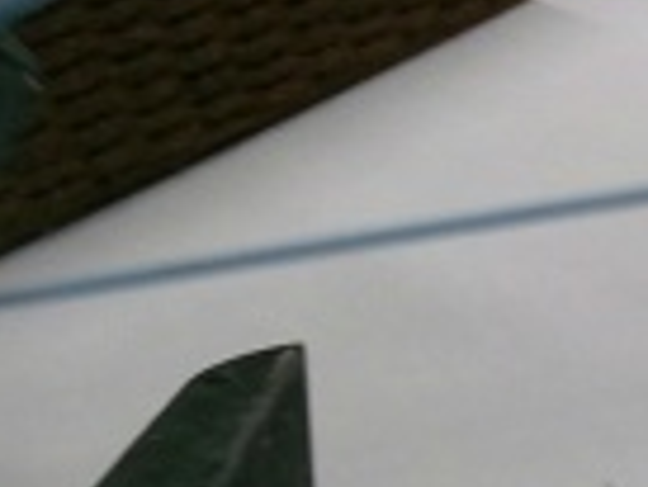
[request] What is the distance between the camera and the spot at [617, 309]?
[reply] 31.2cm, roughly.
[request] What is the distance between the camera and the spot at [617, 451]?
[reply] 26.3cm, roughly.
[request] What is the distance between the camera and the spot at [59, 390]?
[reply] 35.8cm, roughly.
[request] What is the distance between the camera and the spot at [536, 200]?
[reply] 37.6cm, roughly.
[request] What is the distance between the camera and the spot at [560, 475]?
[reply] 26.2cm, roughly.
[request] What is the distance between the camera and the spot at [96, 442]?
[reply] 32.9cm, roughly.
